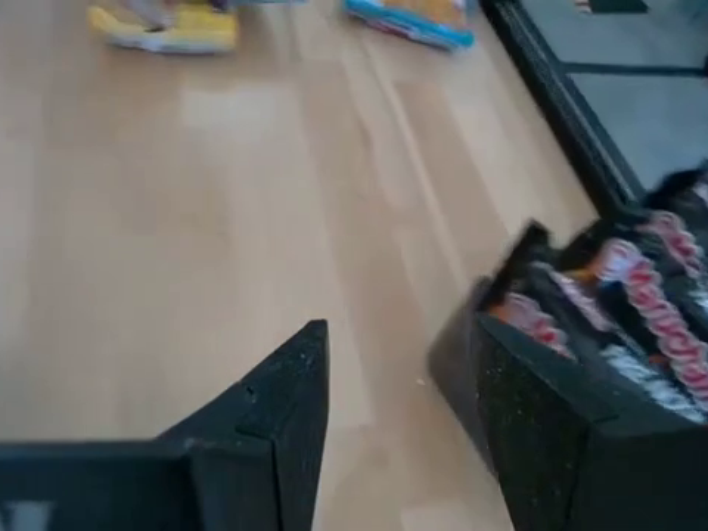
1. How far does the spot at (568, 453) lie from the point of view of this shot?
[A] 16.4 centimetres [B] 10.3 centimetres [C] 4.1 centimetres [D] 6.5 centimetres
[D] 6.5 centimetres
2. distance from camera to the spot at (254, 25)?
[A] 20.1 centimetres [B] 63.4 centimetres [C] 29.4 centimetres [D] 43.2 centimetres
[D] 43.2 centimetres
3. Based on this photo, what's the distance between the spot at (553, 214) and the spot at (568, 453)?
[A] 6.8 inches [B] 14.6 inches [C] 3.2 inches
[B] 14.6 inches
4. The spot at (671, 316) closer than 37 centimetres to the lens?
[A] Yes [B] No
[A] Yes
